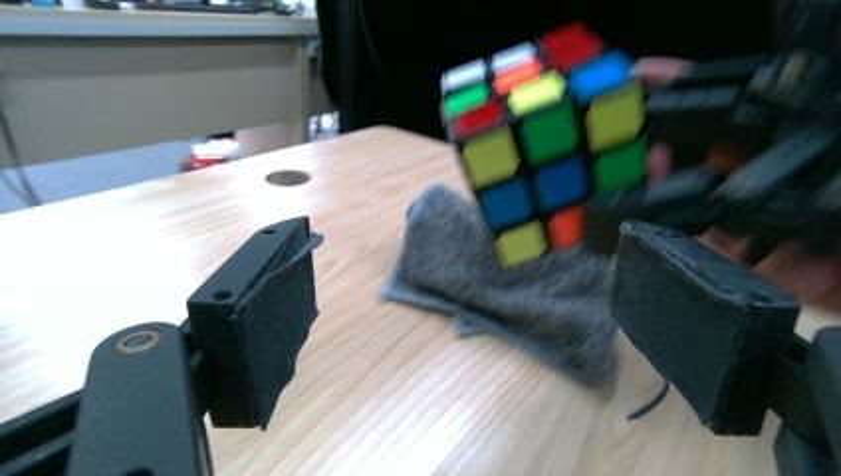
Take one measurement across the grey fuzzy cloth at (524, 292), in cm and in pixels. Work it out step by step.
Real span ≈ 15.2 cm
Endpoints: (406, 241), (615, 332)
Apparent span = sqrt((615 - 406)^2 + (332 - 241)^2) = 228 px
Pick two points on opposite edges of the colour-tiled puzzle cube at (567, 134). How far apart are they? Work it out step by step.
Real span ≈ 5.5 cm
Endpoints: (467, 174), (643, 106)
Apparent span = sqrt((643 - 467)^2 + (174 - 106)^2) = 189 px
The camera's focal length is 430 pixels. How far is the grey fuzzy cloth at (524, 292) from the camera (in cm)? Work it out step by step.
Depth = focal length * real span / apparent span = 430 * 15.2 / 228 = 28.7 cm
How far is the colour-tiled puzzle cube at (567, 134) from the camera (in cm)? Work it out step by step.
Depth = focal length * real span / apparent span = 430 * 5.5 / 189 = 12.5 cm
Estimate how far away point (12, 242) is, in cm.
32.2
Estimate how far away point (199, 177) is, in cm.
45.9
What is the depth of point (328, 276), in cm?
32.0
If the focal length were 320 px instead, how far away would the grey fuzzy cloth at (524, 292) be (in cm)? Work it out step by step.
Depth = focal length * real span / apparent span = 320 * 15.2 / 228 = 21.3 cm
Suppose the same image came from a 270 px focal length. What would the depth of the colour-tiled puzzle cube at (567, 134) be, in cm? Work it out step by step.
Depth = focal length * real span / apparent span = 270 * 5.5 / 189 = 7.9 cm
